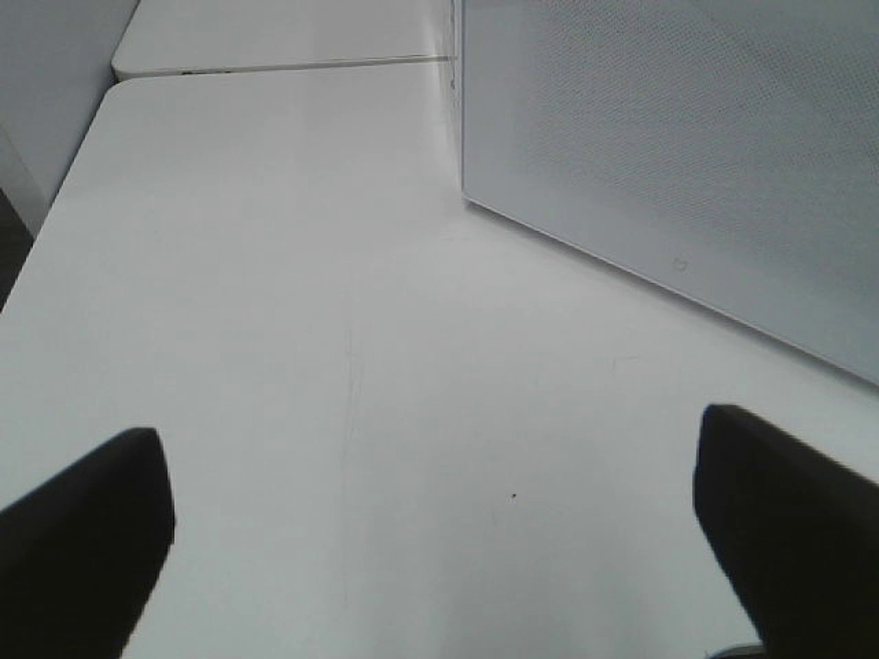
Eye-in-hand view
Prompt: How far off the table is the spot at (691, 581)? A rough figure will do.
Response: 0 mm

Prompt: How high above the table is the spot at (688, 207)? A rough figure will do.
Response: 92 mm

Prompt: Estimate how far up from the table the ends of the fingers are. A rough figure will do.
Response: 252 mm

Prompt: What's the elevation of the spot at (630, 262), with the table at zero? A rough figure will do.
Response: 26 mm

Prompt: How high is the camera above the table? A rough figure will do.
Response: 363 mm

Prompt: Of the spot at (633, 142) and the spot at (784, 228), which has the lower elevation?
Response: the spot at (784, 228)

